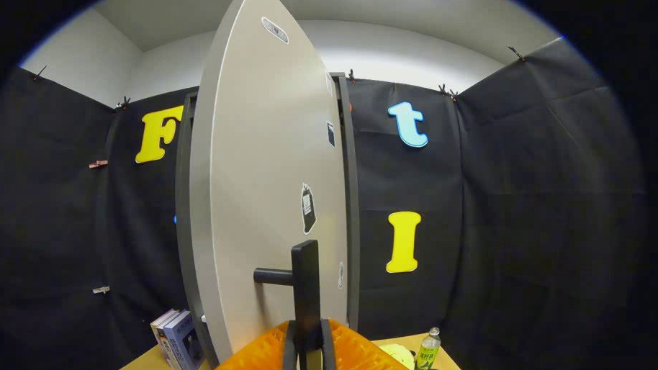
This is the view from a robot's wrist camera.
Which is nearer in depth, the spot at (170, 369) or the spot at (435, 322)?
I'd say the spot at (170, 369).

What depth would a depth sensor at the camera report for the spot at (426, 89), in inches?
It's roughly 41.6in from the lens.

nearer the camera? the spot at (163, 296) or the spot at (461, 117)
Pretty sure it's the spot at (163, 296).

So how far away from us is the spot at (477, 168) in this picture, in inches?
The spot at (477, 168) sits about 36.4in away.

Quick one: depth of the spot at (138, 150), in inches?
Estimated at 34.7in.

